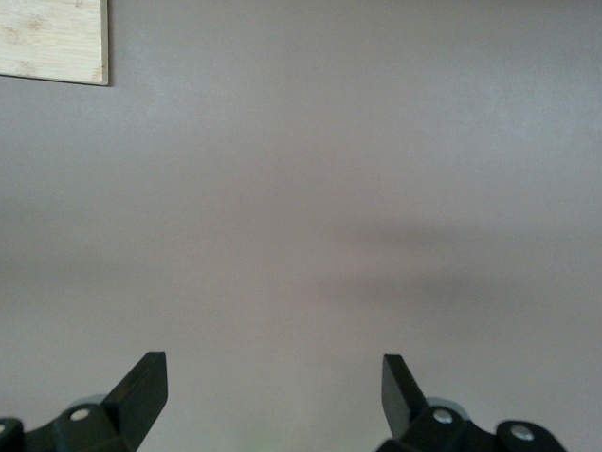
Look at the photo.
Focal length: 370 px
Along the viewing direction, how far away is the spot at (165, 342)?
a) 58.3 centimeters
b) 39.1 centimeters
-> a
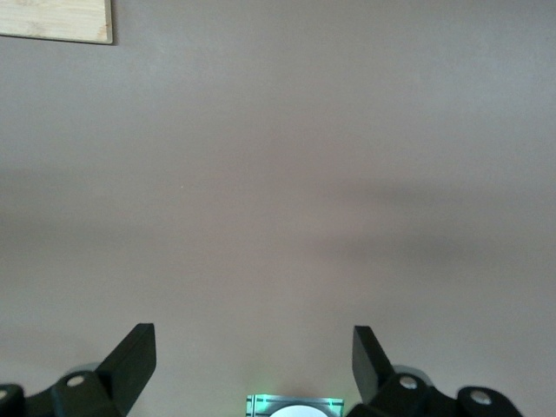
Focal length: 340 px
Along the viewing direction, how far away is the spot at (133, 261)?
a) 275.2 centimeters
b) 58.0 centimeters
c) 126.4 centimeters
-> b
